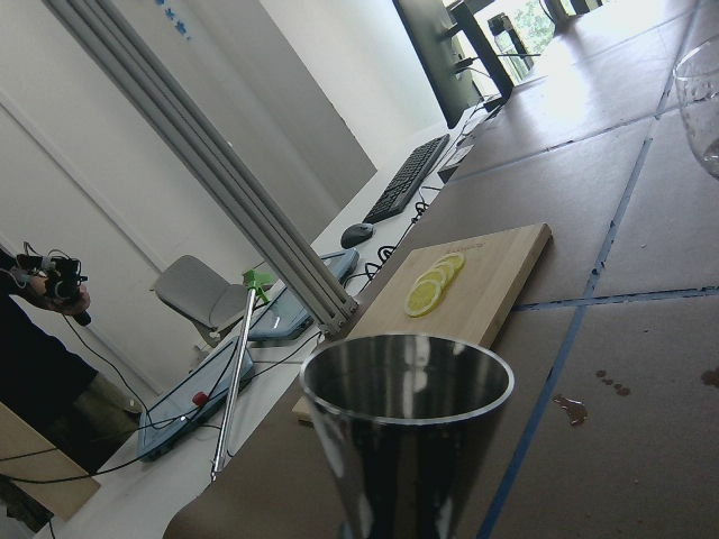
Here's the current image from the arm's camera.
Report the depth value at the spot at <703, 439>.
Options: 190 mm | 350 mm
350 mm

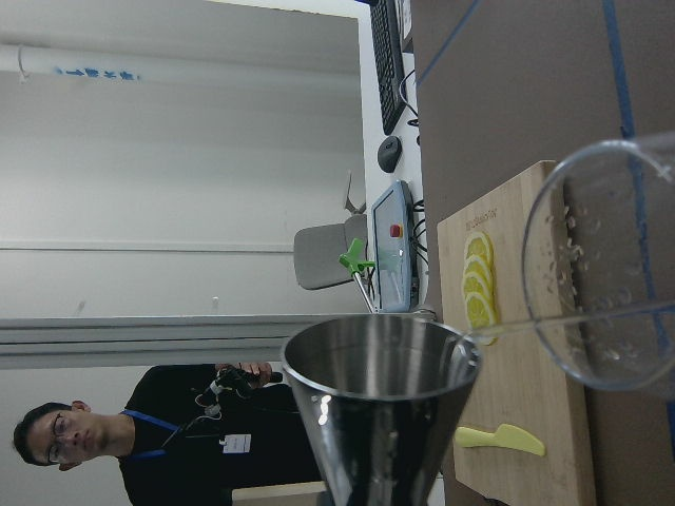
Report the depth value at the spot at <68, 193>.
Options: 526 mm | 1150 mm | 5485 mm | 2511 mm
2511 mm

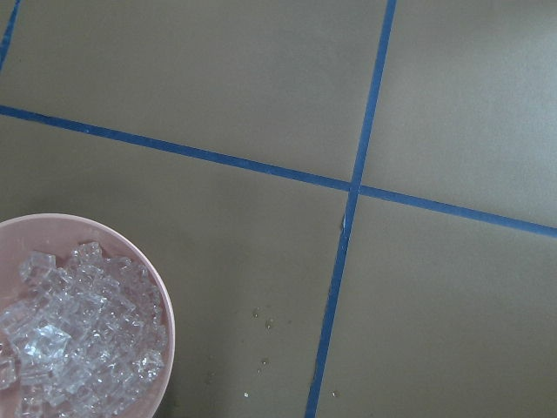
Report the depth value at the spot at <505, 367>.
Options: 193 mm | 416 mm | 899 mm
416 mm

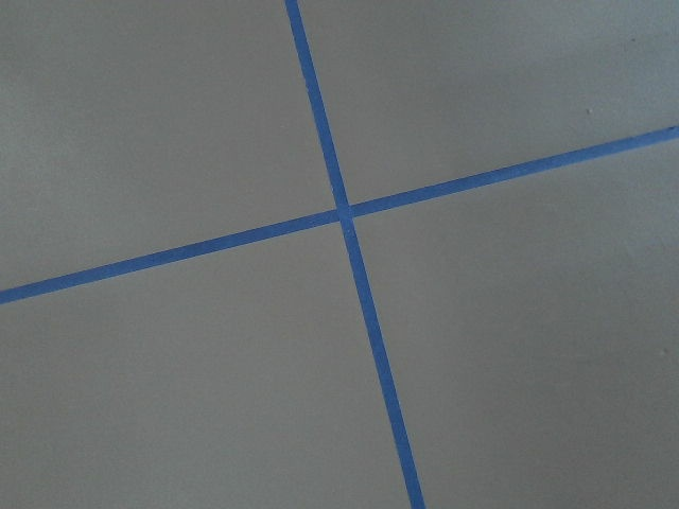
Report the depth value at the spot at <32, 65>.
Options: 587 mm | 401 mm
401 mm

